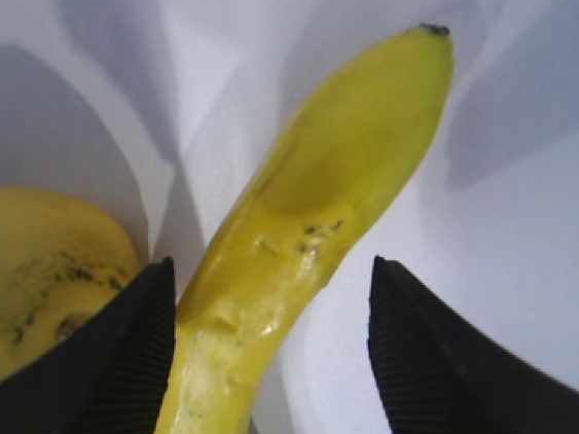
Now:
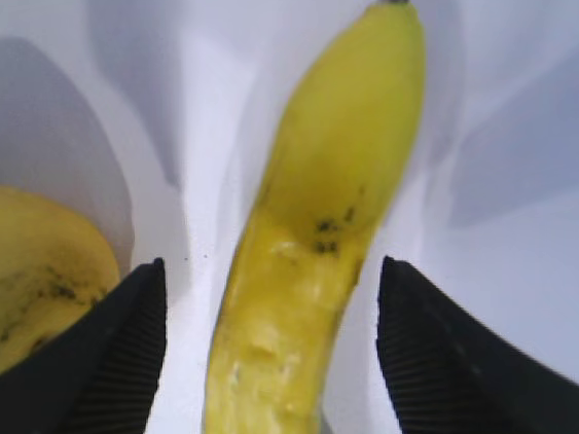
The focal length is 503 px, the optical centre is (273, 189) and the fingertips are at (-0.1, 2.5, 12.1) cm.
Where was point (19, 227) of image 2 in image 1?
[30, 221]
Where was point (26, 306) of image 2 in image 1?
[46, 291]
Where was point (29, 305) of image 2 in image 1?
[48, 290]
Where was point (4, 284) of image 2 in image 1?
[22, 272]
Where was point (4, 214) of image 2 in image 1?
[16, 210]
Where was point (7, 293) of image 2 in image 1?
[26, 280]
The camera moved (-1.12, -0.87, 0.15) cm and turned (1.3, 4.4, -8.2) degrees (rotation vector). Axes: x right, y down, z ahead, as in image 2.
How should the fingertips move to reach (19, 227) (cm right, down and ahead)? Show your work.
In image 1: (30, 221)
Lens distortion: small
With the camera's turn undone = (30, 221) rotated by (-1.3, -4.4, 8.2) degrees = (-23, 195)
Parallax in x = -23 - 19 = -42 px
Pixels from centre = -23 - 273 = -296 px
Depth = (focal length · move right - pixels from centre · move ahead) / parallax = (503 · (-1.12) - (-296) · 0.15) / (-42) = (-563.36 - (-44.4)) / (-42) = -518.96 / (-42) = 12.4 cm
Right of the camera = (x - centre x) · depth / focal length = (19 - 273) · 12.4 / 503 = -6.3 cm
Down from the camera = (y - centre y) · depth / focal length = (227 - 189) · 12.4 / 503 = 0.9 cm
Offset = (right, down, depth) - fingertips = (-6.3, 0.9, 12.4) - (-0.1, 2.5, 12.1) = (-6.2, -1.6, 0.3) cm
Between the fingers? no
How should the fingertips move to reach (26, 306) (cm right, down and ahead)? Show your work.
In image 1: (46, 291)
Lens distortion: small
With the camera's turn undone = (46, 291) rotated by (-1.3, -4.4, 8.2) degrees = (-17, 269)
Parallax in x = -17 - 26 = -43 px
Pixels from centre = -17 - 273 = -290 px
Depth = (focal length · move right - pixels from centre · move ahead) / parallax = (503 · (-1.12) - (-290) · 0.15) / (-43) = (-563.36 - (-43.5)) / (-43) = -519.86 / (-43) = 12.1 cm
Right of the camera = (x - centre x) · depth / focal length = (26 - 273) · 12.1 / 503 = -5.9 cm
Down from the camera = (y - centre y) · depth / focal length = (306 - 189) · 12.1 / 503 = 2.8 cm
Offset = (right, down, depth) - fingertips = (-5.9, 2.8, 12.1) - (-0.1, 2.5, 12.1) = (-5.8, 0.3, 0.0) cm
Between the fingers? no
